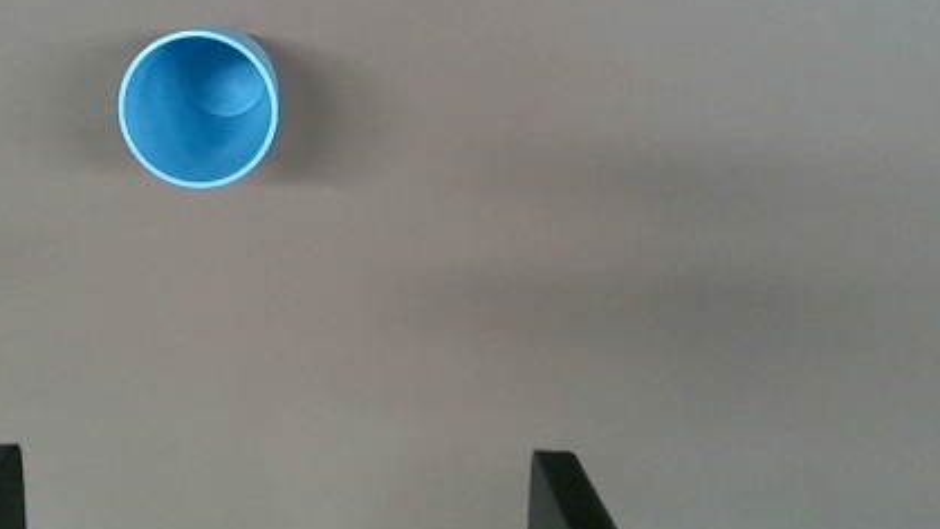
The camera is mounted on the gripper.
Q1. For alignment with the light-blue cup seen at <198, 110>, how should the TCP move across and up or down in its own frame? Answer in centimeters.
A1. The in-plane displacement from the gripper axis to the light-blue cup seen at <198, 110> amounts to 7.2cm left and 4.3cm up.

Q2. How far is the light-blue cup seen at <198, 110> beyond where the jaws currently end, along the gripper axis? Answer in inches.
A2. The forward offset of the light-blue cup seen at <198, 110> from the gripper's fingertips along the approach axis is 14.4in.

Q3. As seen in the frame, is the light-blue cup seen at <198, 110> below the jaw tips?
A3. No.

